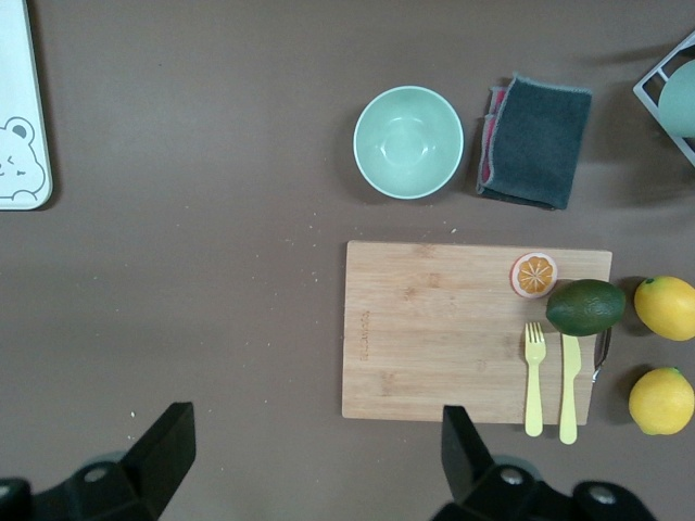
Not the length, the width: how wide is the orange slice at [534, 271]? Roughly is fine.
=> around 6 centimetres
